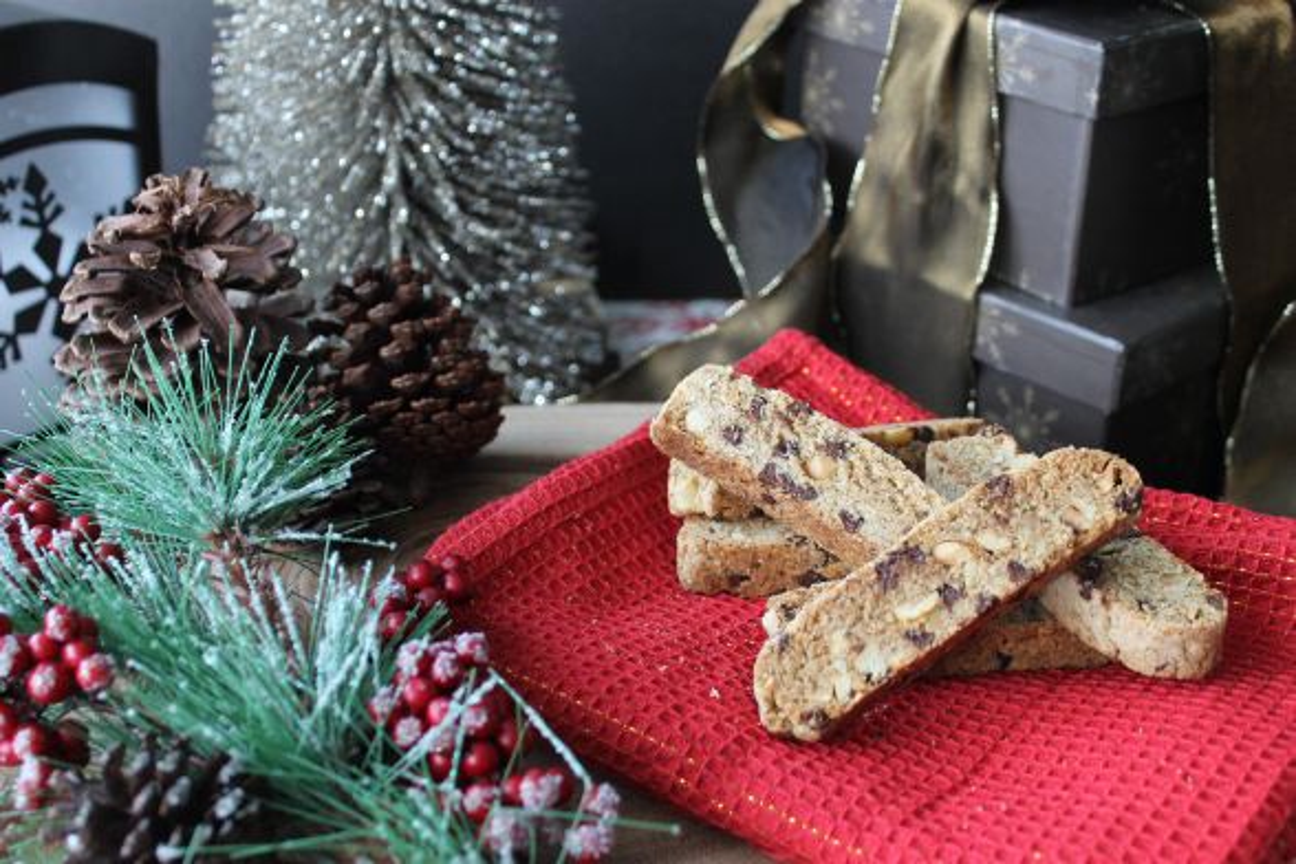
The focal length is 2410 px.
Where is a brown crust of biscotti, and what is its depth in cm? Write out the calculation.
Position in the image: (940, 587)
Opposite edges: (759, 706), (1125, 463)
Apparent size = √((1125 − 759)² + (706 − 463)²) = 439 px
True size ≈ 11.7 cm
Distance from the camera = focal length × true size ÷ apparent size = 2410 × 11.7 ÷ 439 = 64.2 cm
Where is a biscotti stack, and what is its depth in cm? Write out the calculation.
Position in the image: (918, 552)
Opposite edges: (671, 494), (1222, 618)
Apparent size = √((1222 − 671)² + (618 − 494)²) = 565 px
True size ≈ 15.4 cm
Distance from the camera = focal length × true size ÷ apparent size = 2410 × 15.4 ÷ 565 = 65.7 cm
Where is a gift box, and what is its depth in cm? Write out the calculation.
Position in the image: (1111, 373)
Opposite edges: (975, 349), (1215, 393)
Apparent size = √((1215 − 975)² + (393 − 349)²) = 244 px
True size ≈ 8.8 cm
Distance from the camera = focal length × true size ÷ apparent size = 2410 × 8.8 ÷ 244 = 86.9 cm
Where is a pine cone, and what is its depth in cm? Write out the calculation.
Position in the image: (179, 285)
Opposite edges: (56, 355), (285, 234)
Apparent size = √((285 − 56)² + (355 − 234)²) = 259 px
True size ≈ 7.7 cm
Distance from the camera = focal length × true size ÷ apparent size = 2410 × 7.7 ÷ 259 = 71.6 cm
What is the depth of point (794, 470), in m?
0.681
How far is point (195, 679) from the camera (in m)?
0.595
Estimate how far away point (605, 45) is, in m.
1.014
